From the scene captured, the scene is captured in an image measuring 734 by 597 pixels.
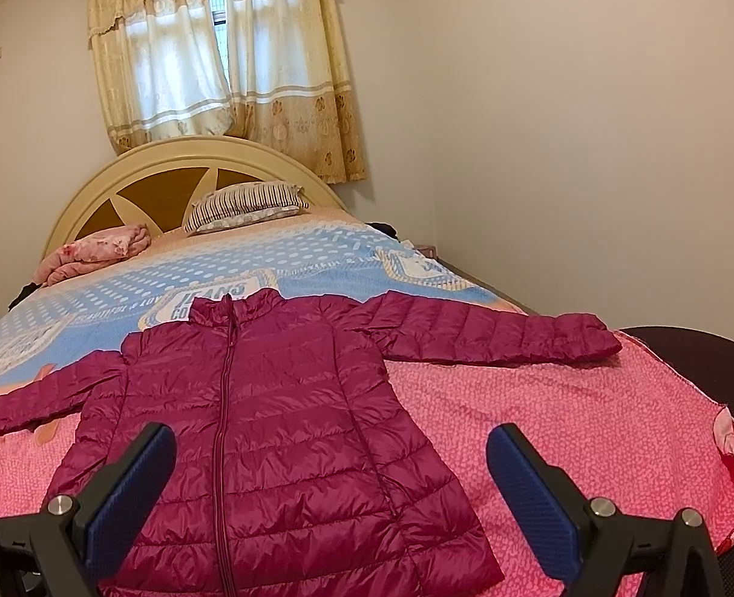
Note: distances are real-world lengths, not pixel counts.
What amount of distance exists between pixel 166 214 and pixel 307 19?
53.40 inches

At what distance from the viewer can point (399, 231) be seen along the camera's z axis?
89.70 inches

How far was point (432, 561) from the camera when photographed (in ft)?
0.786

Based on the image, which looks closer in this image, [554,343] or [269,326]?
[554,343]

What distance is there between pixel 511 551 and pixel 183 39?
2.347m

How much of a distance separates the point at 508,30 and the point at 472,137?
1.989 ft

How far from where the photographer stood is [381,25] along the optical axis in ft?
6.000

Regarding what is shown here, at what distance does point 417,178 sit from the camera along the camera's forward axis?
7.195ft

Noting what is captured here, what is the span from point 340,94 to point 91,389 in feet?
6.330

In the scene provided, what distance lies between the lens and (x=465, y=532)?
10.22 inches

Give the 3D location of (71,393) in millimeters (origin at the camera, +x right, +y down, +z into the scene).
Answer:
(-458, 143, 438)

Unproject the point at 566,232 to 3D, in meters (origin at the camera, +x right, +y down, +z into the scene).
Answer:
(0.784, -0.263, 1.314)

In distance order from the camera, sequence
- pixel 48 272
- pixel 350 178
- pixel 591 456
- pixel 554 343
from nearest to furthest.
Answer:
pixel 591 456
pixel 554 343
pixel 48 272
pixel 350 178

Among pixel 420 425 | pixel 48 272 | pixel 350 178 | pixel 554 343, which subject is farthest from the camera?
pixel 350 178

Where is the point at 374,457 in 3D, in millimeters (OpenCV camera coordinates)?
(10, 152, 340)

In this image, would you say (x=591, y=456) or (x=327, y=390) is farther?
(x=327, y=390)

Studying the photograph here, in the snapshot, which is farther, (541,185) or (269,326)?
(541,185)

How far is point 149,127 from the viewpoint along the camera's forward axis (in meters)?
1.659

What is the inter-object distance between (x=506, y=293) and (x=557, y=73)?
3.539ft

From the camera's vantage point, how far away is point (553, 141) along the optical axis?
4.046ft

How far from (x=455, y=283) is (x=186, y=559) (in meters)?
0.698

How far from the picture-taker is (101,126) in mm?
1541

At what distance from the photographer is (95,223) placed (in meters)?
1.663
